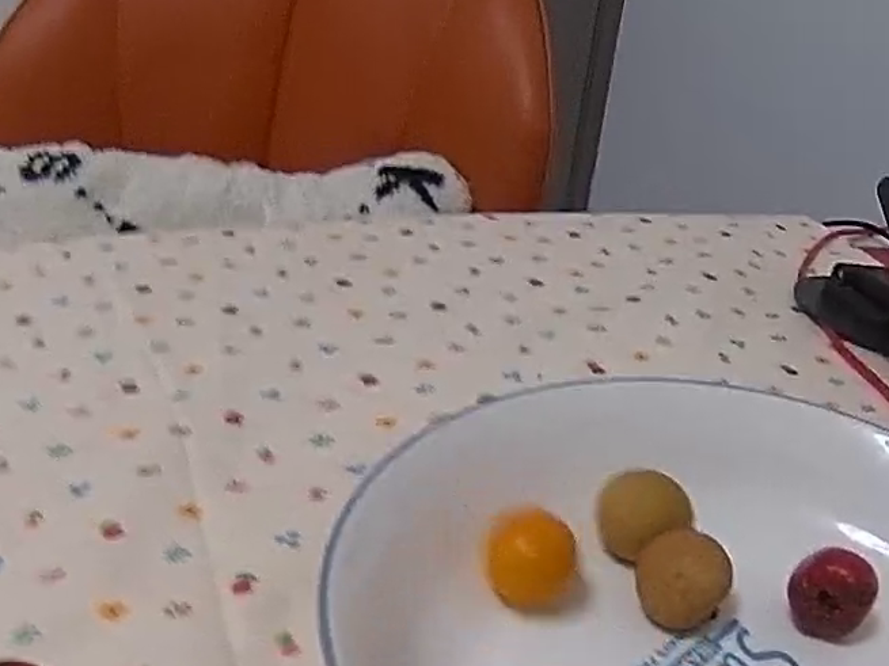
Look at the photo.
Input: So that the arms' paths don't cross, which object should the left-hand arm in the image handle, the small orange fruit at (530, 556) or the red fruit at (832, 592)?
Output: the small orange fruit
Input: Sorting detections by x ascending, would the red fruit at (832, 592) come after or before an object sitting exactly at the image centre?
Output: after
